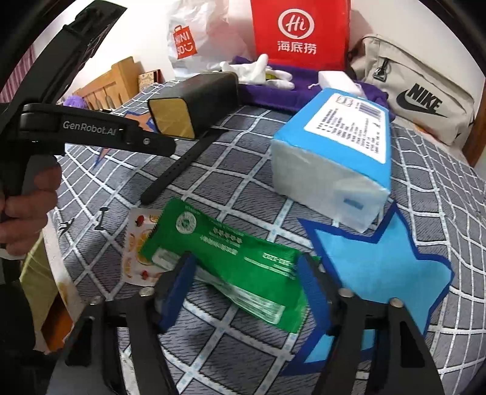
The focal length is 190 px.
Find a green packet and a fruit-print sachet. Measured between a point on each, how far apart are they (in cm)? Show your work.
Green packet: pixel (230, 258), depth ≈ 11.8 cm
Fruit-print sachet: pixel (136, 246), depth ≈ 12.4 cm
Offset across the image ≈ 7.4 cm
Depth offset = 12.4 - 11.8 = 0.6 cm
Distance = √(offset across the image² + depth offset²) = √(7.4² + 0.6²) = 7.4 cm
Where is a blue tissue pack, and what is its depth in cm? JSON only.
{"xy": [337, 149], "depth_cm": 10.7}
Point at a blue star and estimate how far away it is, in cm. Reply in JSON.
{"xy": [379, 267], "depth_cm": 10.8}
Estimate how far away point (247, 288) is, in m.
0.109
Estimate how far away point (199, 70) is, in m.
0.397
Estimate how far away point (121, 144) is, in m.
0.086
